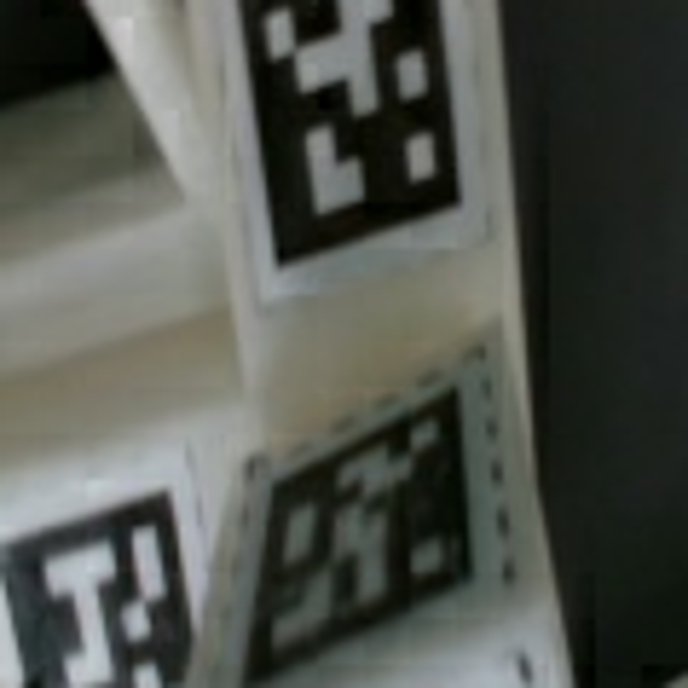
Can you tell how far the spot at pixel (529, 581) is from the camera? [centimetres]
The camera sees the spot at pixel (529, 581) at a depth of 7.2 cm.
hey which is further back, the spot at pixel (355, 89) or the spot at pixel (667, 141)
Given the spot at pixel (355, 89) and the spot at pixel (667, 141), the farther one from the lens is the spot at pixel (667, 141).
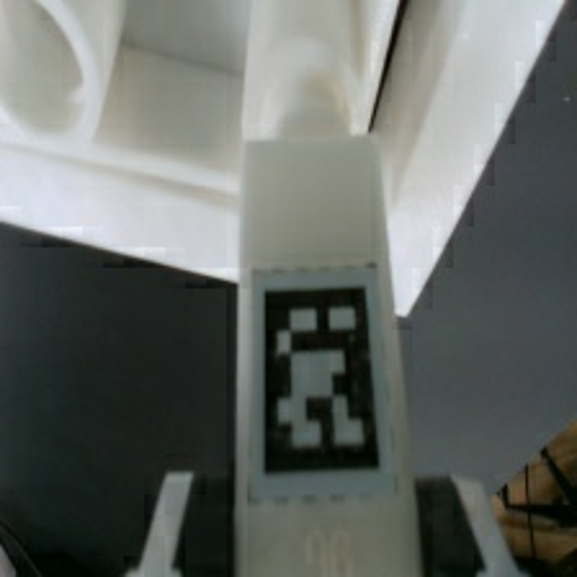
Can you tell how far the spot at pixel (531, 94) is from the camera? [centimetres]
The camera sees the spot at pixel (531, 94) at a depth of 13.9 cm.
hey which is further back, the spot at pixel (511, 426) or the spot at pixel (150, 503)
Given the spot at pixel (511, 426) and the spot at pixel (150, 503), the farther one from the lens is the spot at pixel (150, 503).
